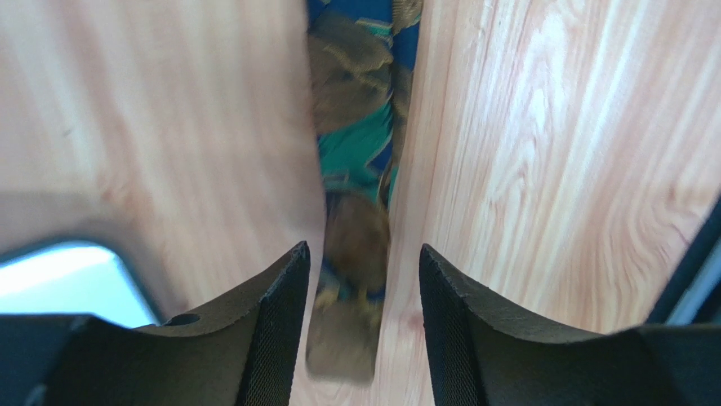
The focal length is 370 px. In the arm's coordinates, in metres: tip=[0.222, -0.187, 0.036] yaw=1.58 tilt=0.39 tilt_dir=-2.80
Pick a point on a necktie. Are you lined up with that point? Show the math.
Necktie: at (360, 144)
Going straight down, the gripper lands at: (363, 253)
Gap right in the picture ≈ -0.003 m
Gap up in the picture ≈ 0.043 m
Picture right, in the arm's axes = (cos(yaw), sin(yaw)) = (cos(1.58), sin(1.58)) = (-0.009, 1.000)
Picture up, in the arm's axes = (-sin(yaw), cos(yaw)) = (-1.000, -0.009)
Move = gap right · picture right + gap up · picture up = -0.003 · (-0.009, 1.000) + 0.043 · (-1.000, -0.009) = (-0.043, -0.003) m
New position = tip + move = (0.222, -0.187) + (-0.043, -0.003) = (0.179, -0.190) m
Length of the move = √((-0.043)² + (-0.003)²) = 0.043 m
Lined up (within 0.02 m)? 0.043 ≥ 0.02, so no
